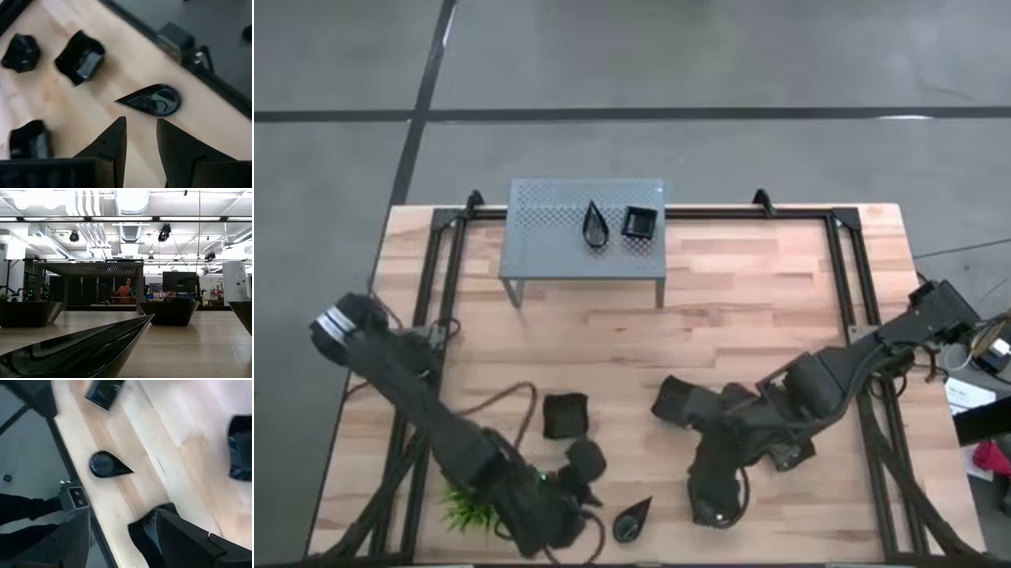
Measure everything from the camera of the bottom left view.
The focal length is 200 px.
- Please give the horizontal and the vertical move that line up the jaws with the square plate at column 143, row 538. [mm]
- right 45mm, down 133mm
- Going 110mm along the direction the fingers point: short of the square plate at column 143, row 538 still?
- yep
